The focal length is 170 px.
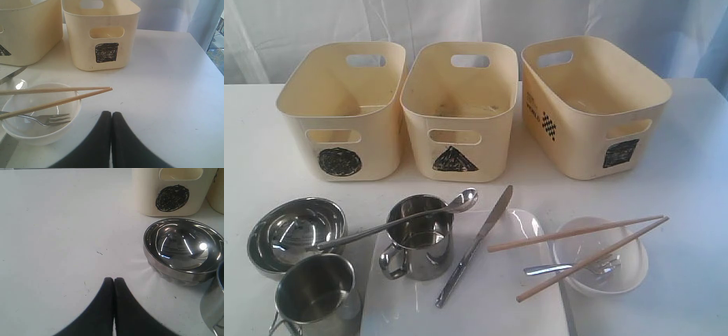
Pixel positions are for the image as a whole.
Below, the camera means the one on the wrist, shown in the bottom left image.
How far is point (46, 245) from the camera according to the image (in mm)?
336

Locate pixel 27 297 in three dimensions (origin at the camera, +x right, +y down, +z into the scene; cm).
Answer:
(-12.1, 7.7, 25.2)

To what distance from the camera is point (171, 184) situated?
1.090 ft

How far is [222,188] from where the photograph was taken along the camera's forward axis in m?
0.371

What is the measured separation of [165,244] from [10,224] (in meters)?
0.339

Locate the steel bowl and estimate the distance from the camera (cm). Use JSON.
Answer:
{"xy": [183, 250], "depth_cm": 26.2}

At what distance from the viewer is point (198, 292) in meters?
0.254

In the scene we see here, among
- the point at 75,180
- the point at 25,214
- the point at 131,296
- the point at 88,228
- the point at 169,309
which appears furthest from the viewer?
the point at 75,180

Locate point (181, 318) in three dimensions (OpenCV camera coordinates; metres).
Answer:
(0.091, 0.096, 0.225)

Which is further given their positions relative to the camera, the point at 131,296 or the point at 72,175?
the point at 72,175

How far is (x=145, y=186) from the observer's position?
0.343m

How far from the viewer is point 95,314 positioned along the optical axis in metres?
0.073

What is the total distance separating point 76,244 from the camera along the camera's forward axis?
338mm

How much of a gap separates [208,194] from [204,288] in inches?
10.52

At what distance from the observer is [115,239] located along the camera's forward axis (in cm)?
34.6

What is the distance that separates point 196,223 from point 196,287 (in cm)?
9.7

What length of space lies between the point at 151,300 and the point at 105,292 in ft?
0.560

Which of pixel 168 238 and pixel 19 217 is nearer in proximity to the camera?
pixel 168 238
